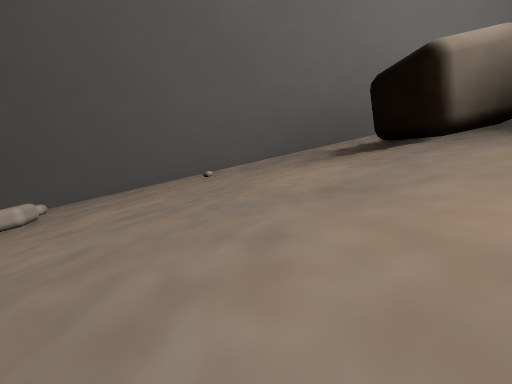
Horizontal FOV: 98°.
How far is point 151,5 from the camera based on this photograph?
125.9 centimetres

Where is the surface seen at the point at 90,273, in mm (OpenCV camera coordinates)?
(-131, 65, 175)

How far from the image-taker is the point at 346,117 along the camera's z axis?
159.7 centimetres

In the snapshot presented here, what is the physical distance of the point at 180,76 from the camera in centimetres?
133.7

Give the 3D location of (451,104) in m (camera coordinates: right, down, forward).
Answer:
(0.471, -0.211, 0.533)

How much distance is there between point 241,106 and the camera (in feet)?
4.71

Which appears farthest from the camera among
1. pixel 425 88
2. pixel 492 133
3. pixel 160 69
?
pixel 160 69

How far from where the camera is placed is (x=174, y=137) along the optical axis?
1.38m

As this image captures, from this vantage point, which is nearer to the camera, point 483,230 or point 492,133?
point 483,230

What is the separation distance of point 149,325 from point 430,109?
719 mm

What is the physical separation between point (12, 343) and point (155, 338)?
0.08m

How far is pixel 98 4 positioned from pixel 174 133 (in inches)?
30.19

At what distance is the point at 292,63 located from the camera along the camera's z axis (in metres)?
1.47

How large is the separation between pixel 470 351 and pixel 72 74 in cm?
172.9

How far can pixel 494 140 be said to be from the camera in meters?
0.36

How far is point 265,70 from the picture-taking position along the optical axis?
4.712 ft

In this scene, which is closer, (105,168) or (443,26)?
(105,168)

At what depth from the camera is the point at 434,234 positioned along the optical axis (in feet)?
0.40

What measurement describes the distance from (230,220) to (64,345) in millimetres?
155

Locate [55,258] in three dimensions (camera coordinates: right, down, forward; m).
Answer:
(-0.216, 0.072, 0.239)

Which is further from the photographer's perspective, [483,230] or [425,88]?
[425,88]

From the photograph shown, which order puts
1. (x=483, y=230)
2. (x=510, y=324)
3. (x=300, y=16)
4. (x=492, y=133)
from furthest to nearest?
(x=300, y=16) → (x=492, y=133) → (x=483, y=230) → (x=510, y=324)

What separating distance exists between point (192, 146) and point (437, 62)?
3.976ft
